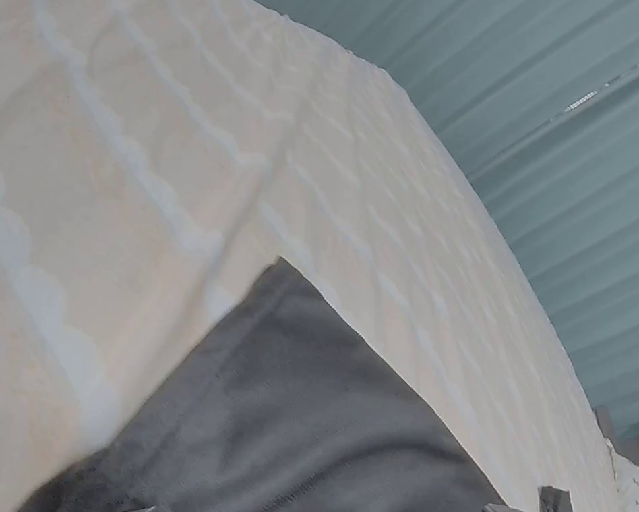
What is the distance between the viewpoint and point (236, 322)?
14.8 centimetres

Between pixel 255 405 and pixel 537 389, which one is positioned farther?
pixel 537 389

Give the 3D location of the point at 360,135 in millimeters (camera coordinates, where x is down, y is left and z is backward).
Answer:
(-165, -54, -480)

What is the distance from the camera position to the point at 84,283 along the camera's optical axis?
0.392 ft

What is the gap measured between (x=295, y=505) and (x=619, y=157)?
1628 millimetres

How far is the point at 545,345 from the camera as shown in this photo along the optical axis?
30.19 inches

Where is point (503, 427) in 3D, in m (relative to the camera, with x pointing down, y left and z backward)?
(0.176, -0.203, -0.321)

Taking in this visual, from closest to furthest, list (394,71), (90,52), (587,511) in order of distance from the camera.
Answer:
(90,52)
(587,511)
(394,71)

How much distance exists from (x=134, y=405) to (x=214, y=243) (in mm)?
91

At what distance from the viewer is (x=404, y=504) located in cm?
15.5

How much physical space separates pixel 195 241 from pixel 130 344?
6.5 cm

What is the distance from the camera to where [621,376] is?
1272 millimetres

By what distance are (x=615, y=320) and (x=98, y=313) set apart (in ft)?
5.888

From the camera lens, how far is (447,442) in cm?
20.5

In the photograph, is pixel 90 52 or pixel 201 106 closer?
pixel 90 52

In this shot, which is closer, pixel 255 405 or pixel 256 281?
pixel 255 405

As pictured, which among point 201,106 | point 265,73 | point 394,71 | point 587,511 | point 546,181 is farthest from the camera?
point 394,71

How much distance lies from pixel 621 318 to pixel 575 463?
3.588 ft

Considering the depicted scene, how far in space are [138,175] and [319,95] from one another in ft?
1.105

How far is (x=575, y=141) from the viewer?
1200 mm

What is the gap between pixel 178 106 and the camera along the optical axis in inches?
9.13

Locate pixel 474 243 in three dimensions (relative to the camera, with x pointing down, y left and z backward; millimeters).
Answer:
(-33, -297, -654)

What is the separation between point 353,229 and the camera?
0.297 metres
